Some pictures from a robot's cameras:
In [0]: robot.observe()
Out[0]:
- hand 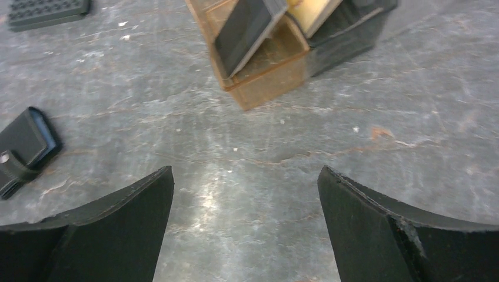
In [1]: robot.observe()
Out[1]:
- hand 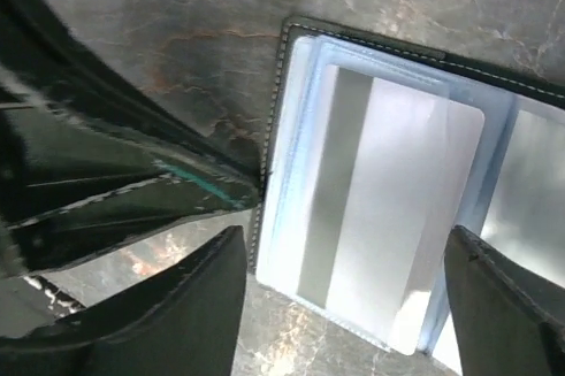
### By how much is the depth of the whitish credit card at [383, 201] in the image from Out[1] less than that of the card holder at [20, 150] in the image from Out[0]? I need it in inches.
5.8 inches

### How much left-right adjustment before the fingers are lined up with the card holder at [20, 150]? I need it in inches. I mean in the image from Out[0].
left by 10.9 inches

